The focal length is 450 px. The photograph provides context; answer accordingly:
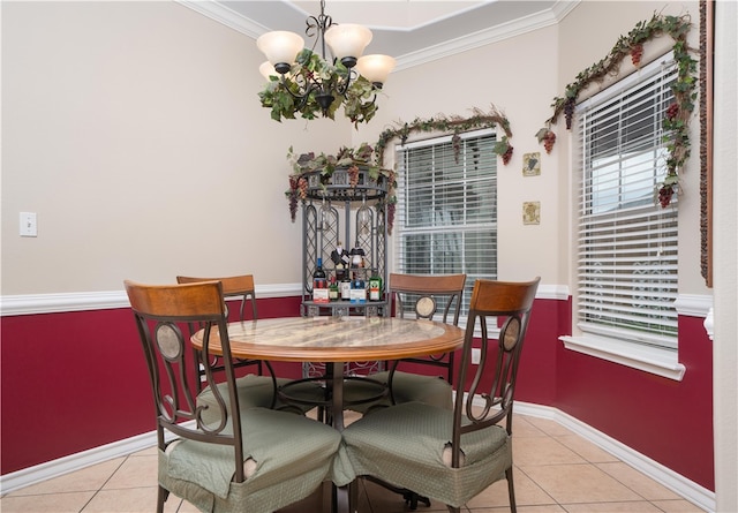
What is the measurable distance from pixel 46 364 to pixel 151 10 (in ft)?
6.82

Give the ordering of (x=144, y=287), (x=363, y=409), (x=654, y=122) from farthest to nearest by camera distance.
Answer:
(x=654, y=122), (x=363, y=409), (x=144, y=287)

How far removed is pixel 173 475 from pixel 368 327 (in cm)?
92

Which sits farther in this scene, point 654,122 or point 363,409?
point 654,122

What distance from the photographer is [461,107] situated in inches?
137

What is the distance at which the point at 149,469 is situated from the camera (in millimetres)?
2297

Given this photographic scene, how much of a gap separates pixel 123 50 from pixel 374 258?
7.22 feet

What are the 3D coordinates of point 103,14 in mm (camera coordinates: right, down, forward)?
(-1460, -1330, 2447)

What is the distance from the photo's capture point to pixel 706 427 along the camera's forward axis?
1.91 meters

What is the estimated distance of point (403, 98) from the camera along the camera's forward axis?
148 inches

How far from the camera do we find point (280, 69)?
6.27 ft

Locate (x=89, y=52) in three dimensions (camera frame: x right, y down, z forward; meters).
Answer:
(-1.50, -1.10, 2.39)

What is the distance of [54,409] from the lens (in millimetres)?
2209

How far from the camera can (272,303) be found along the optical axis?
333 centimetres

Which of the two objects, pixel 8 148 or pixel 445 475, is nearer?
pixel 445 475

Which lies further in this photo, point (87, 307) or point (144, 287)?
point (87, 307)

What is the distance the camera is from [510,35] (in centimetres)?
326

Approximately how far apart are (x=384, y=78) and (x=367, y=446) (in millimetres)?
1621

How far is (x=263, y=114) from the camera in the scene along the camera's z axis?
10.9ft

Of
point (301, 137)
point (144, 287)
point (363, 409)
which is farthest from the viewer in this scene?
point (301, 137)

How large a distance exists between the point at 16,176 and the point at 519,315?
2.35 meters

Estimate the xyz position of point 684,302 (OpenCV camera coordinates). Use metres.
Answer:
(1.42, 0.21, 2.01)

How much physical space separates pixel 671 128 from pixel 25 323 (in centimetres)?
315
